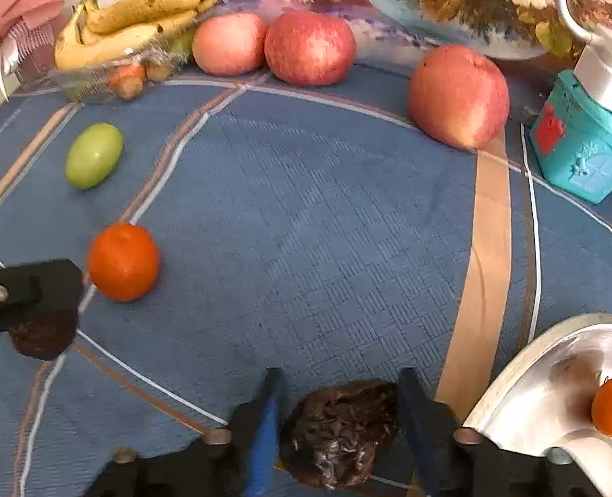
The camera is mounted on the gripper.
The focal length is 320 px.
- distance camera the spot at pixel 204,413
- 0.120 m.
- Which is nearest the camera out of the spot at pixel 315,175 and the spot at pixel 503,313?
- The spot at pixel 503,313.
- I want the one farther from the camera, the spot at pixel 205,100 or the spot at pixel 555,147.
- The spot at pixel 205,100.
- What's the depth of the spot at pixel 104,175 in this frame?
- 0.193 m.
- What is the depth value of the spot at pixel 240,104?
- 0.227 m.
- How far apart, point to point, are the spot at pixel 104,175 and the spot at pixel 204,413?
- 0.177 m.
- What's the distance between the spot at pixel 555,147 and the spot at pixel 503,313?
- 0.153 m.
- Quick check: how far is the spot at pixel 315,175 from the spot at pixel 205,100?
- 0.130 m.
